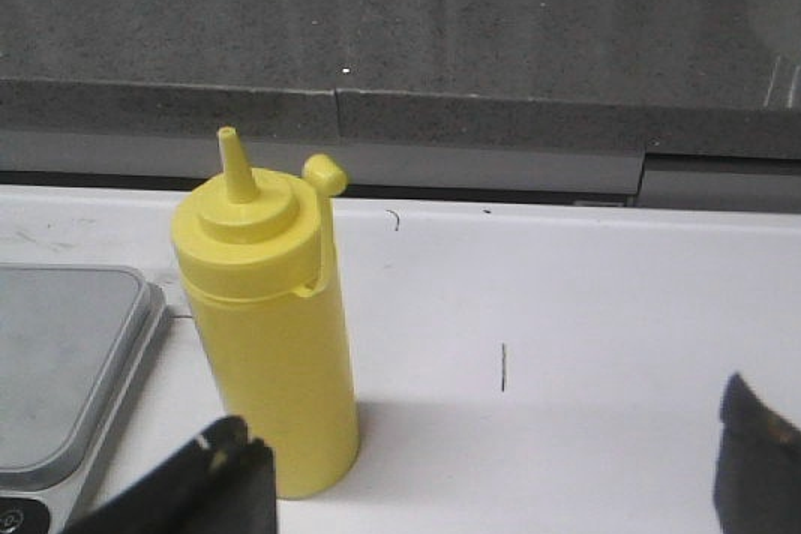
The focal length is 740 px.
**Please say distance from gripper finger tip until the scale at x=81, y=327.
1: 253 mm
2: 545 mm
3: 372 mm
4: 173 mm**
3

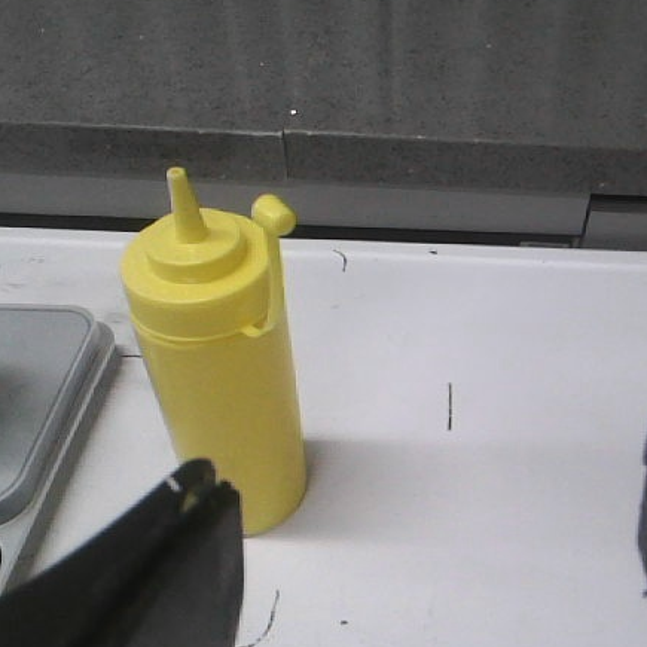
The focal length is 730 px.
**Please say distance from gripper finger tip until the scale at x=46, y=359.
1: 373 mm
2: 738 mm**
1

